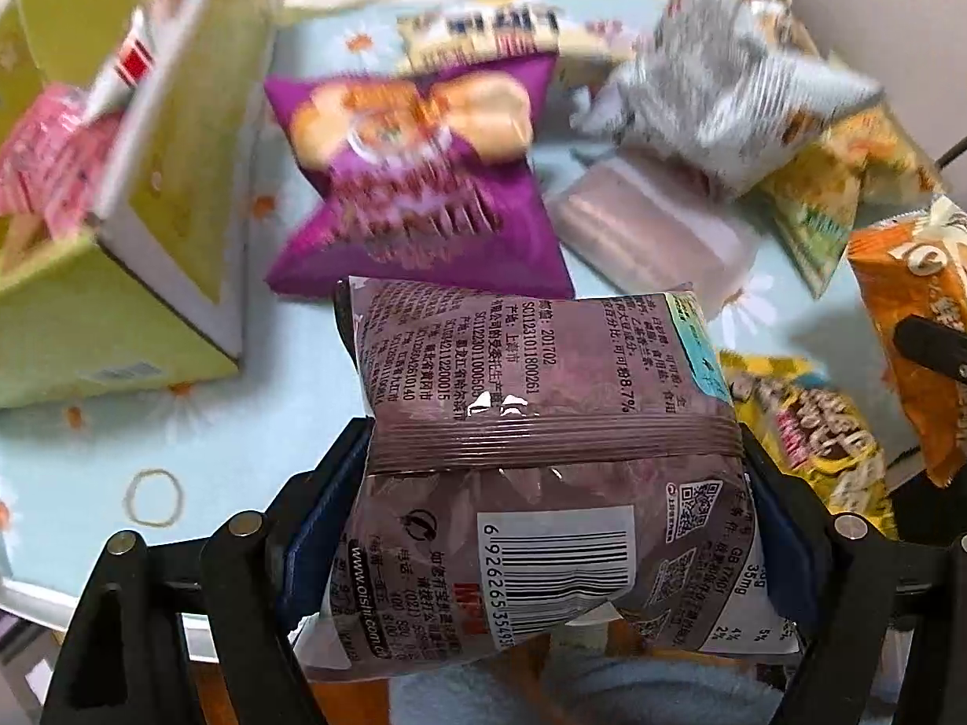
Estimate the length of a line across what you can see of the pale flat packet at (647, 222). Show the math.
Actual span: about 9.8 cm
Edges: (584, 171), (737, 295)
Apparent span = sqrt((737 - 584)^2 + (295 - 171)^2) = 197 px
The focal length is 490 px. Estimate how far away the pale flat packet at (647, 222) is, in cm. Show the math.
Distance from the camera = focal length * actual span / apparent span = 490 * 9.8 / 197 = 24.4 cm
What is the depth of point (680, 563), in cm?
7.9
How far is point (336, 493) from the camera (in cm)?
7.6
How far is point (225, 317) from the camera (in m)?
0.180
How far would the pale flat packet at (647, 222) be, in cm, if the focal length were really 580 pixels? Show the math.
Distance from the camera = focal length * actual span / apparent span = 580 * 9.8 / 197 = 28.9 cm
